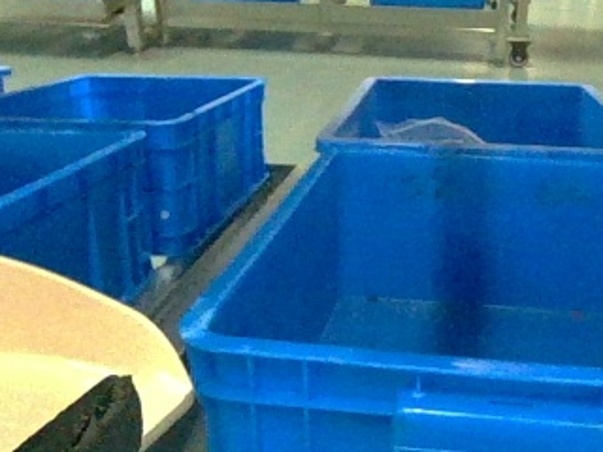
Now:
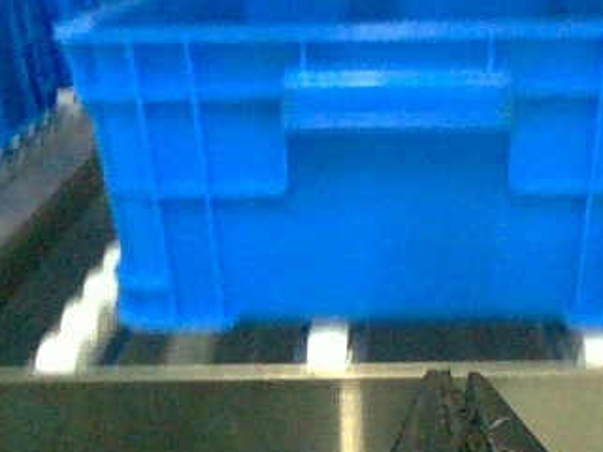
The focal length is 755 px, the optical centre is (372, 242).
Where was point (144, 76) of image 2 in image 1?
[261, 380]
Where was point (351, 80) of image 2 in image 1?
[464, 410]
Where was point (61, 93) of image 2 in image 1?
[155, 256]
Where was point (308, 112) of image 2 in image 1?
[418, 437]
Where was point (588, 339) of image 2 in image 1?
out of view
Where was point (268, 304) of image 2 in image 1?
out of view
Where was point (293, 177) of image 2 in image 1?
out of view
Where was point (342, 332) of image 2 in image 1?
out of view
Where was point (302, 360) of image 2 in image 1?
out of view
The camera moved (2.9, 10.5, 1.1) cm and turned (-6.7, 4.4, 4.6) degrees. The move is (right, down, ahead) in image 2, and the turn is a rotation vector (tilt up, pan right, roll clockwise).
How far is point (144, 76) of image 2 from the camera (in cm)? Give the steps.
Match in image 1: (261, 380)
Lens distortion: small
Without the rotation = (261, 380) rotated by (6.7, -4.4, -4.6) degrees = (211, 302)
Disparity in y = 302 − 76 = 226 px
Pixels from centre = 302 − 242 = 60 px
Depth = (focal length × move down − pixels from centre × move ahead) ÷ disparity = (755 × 10.5 − 60 × 1.1) ÷ 226 = (7927.5 − 66) ÷ 226 = 7861.5 ÷ 226 = 34.8 cm
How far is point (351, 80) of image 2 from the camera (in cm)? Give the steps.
Match in image 1: (464, 410)
Lens distortion: small
Without the rotation = (464, 410) rotated by (6.7, -4.4, -4.6) degrees = (414, 313)
Disparity in y = 313 − 80 = 233 px
Pixels from centre = 313 − 242 = 71 px
Depth = (focal length × move down − pixels from centre × move ahead) ÷ disparity = (755 × 10.5 − 71 × 1.1) ÷ 233 = (7927.5 − 78.1) ÷ 233 = 7849.4 ÷ 233 = 33.7 cm
